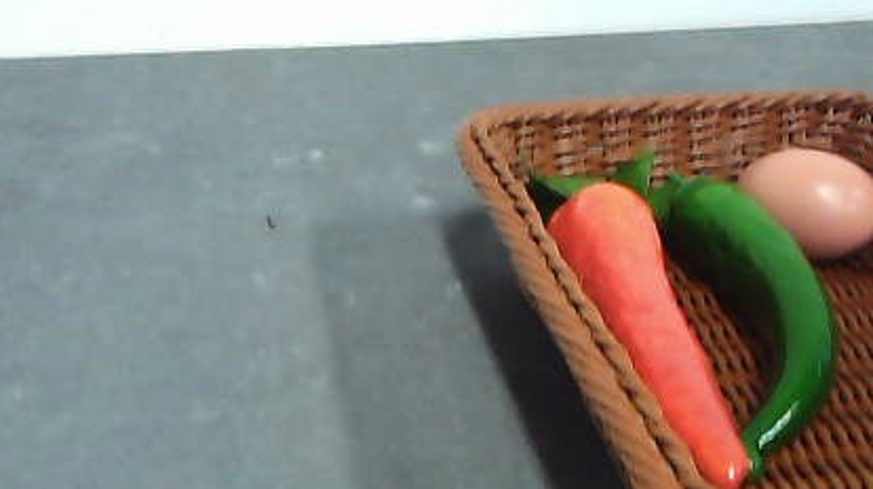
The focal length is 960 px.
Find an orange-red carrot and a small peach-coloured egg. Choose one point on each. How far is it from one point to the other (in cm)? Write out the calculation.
Orange-red carrot: at (652, 319), depth ≈ 31.6 cm
Small peach-coloured egg: at (815, 201), depth ≈ 38.9 cm
Difference across the image ≈ 9.9 cm
Depth difference = 38.9 − 31.6 = 7.3 cm
Distance = √(difference across the image² + depth difference²) = √(9.9² + 7.3²) = 12.3 cm
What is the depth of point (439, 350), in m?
0.380
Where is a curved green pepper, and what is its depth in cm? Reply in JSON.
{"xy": [770, 294], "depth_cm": 34.5}
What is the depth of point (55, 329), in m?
0.391
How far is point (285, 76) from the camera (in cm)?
65.9
